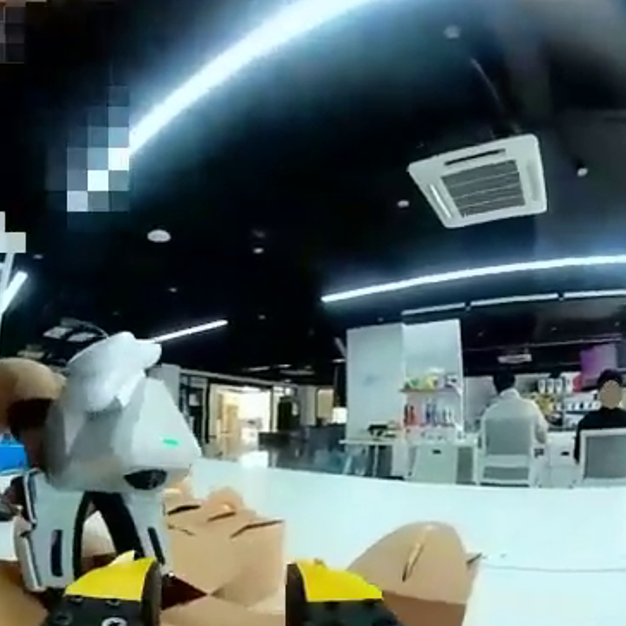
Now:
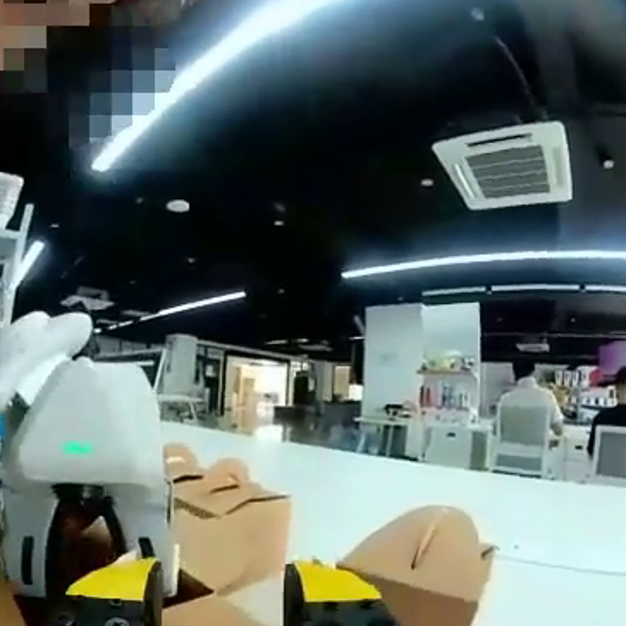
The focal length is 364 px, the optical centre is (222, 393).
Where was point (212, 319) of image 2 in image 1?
[194, 347]
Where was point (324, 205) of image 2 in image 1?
[302, 231]
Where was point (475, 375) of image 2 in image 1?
[458, 391]
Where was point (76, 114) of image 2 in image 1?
[59, 144]
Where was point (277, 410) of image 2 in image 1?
[262, 436]
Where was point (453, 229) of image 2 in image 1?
[430, 248]
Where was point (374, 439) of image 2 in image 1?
[359, 460]
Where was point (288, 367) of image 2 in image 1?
[271, 393]
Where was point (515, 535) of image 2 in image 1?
[503, 544]
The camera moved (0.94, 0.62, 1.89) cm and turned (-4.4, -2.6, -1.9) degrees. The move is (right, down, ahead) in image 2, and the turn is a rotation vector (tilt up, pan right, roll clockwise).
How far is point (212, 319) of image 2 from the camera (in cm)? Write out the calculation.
Match in image 1: (194, 347)
Lens distortion: small
With the camera's turn undone = (194, 347) rotated by (4.4, 2.6, 1.9) degrees = (212, 318)
Parallax in y = 318 - 319 = -1 px, too small to triangulate
Estimated depth: about 544.0 cm
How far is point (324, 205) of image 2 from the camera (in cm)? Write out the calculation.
Match in image 1: (302, 231)
Lens distortion: too large to triangulate
Estimated depth: about 280.1 cm
